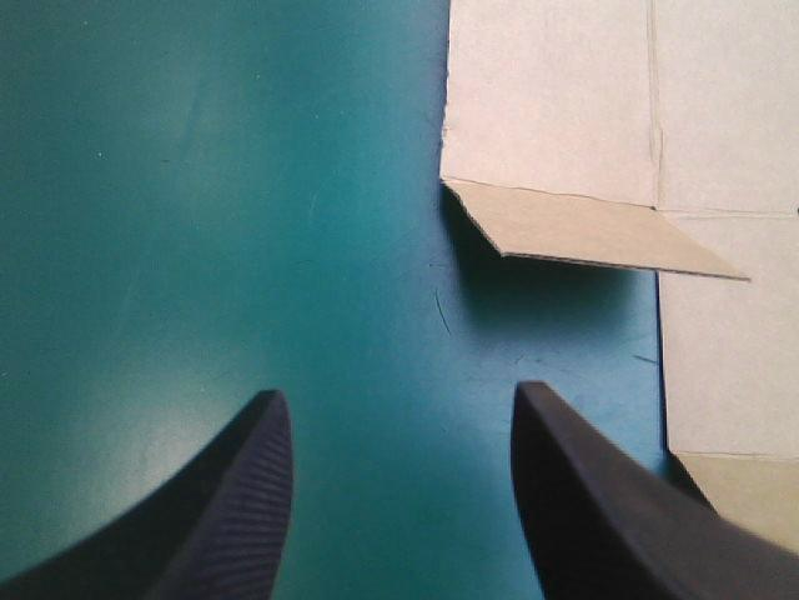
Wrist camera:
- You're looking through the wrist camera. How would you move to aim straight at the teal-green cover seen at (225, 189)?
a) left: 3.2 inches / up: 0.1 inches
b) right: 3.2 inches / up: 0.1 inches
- a
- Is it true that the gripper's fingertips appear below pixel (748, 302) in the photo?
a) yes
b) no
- a
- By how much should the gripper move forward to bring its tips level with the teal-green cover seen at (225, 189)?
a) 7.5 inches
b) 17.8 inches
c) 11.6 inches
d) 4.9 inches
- a
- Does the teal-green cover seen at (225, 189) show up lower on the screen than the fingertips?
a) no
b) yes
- a
